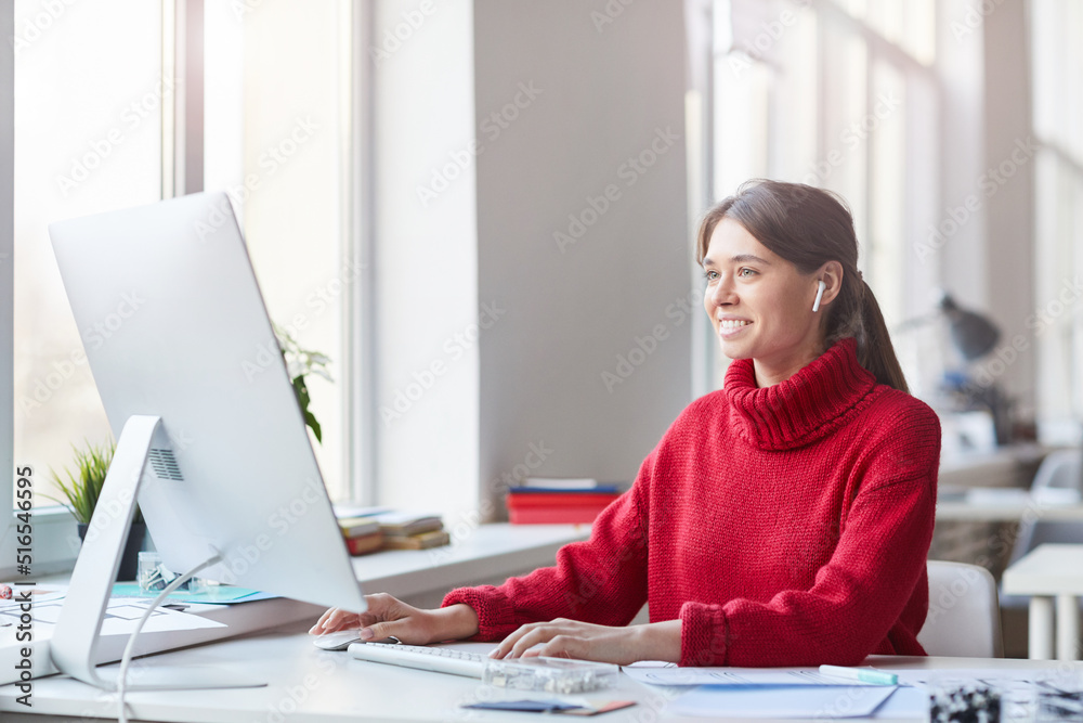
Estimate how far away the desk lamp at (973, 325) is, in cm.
723.5
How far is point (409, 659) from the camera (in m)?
3.079
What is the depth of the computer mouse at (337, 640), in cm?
319.9
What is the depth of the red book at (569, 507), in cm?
448.6
